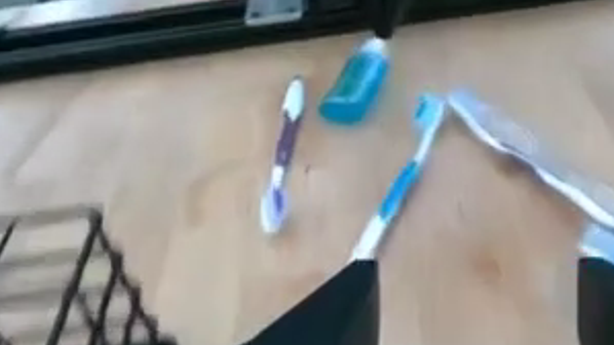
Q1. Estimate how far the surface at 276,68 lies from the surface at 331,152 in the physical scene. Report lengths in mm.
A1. 141 mm

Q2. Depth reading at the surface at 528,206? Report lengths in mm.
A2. 372 mm

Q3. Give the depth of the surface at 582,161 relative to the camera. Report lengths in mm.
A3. 393 mm

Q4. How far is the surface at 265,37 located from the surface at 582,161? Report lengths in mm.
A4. 313 mm

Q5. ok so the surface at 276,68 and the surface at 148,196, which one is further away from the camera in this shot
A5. the surface at 276,68

